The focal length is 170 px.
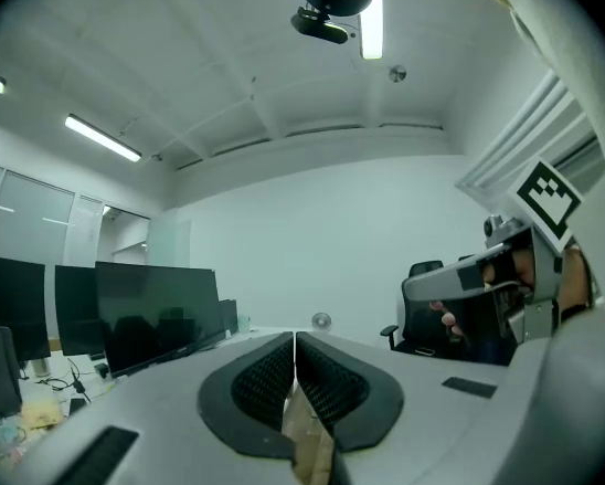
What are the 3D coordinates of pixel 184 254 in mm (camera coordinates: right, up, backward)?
(-1850, -177, -2268)

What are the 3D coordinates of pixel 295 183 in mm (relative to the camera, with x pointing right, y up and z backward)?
(-89, 781, -2158)

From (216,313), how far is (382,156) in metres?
2.572

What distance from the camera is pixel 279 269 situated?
1937mm

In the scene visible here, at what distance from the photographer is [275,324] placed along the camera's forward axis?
1.807m

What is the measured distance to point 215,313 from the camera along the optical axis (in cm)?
77.3

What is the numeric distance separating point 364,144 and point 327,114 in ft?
2.572

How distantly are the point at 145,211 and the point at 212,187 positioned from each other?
4.295 feet

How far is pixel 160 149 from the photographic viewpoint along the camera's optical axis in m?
1.726

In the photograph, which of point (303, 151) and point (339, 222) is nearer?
point (339, 222)

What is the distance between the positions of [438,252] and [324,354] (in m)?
2.191

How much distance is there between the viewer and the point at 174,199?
2.813 meters

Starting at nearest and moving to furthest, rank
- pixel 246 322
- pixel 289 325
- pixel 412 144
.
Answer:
1. pixel 246 322
2. pixel 289 325
3. pixel 412 144

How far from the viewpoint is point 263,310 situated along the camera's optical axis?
6.126ft

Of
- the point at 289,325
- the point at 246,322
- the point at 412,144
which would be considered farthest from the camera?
the point at 412,144

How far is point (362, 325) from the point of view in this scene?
163.7cm

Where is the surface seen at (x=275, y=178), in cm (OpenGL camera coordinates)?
(-37.0, 90.4, -224.7)

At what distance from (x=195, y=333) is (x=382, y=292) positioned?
5.662 ft

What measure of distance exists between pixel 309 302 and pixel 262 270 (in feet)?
2.264

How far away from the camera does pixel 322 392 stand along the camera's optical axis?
7.1 centimetres

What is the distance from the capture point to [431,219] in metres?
1.722

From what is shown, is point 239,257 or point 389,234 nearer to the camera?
point 389,234

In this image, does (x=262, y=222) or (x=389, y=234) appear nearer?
(x=389, y=234)
